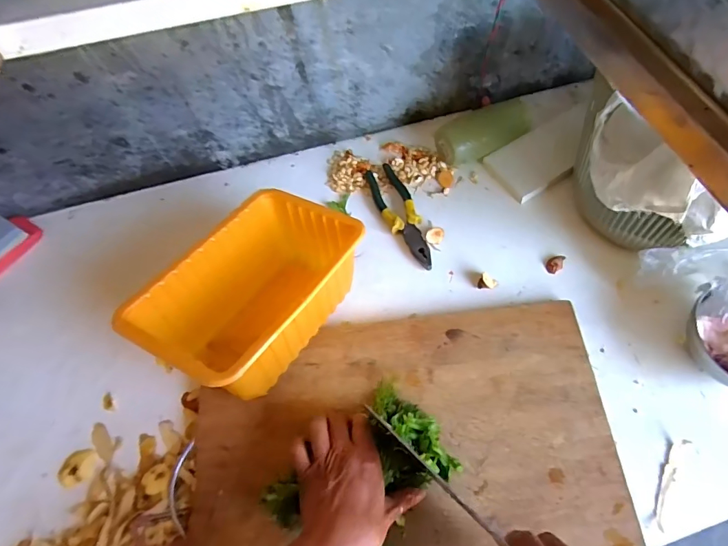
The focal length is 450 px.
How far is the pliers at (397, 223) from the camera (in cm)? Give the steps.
Opposite edges: (383, 164), (427, 270)
Real size across the view ≈ 17.6 cm
Size in the image = √((427 − 383)² + (270 − 164)²) = 115 px
Distance = focal length × real size / size in the image = 450 × 17.6 / 115 = 68.9 cm
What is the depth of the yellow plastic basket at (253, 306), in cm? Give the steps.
Opposite edges: (319, 203), (178, 370)
Real size across the view ≈ 27.3 cm
Size in the image = √((319 − 178)² + (370 − 203)²) = 219 px
Distance = focal length × real size / size in the image = 450 × 27.3 / 219 = 56.1 cm
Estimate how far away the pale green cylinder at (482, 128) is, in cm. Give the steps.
Opposite edges: (437, 154), (527, 109)
Real size across the view ≈ 16.4 cm
Size in the image = √((527 − 437)² + (154 − 109)²) = 101 px
Distance = focal length × real size / size in the image = 450 × 16.4 / 101 = 73.1 cm
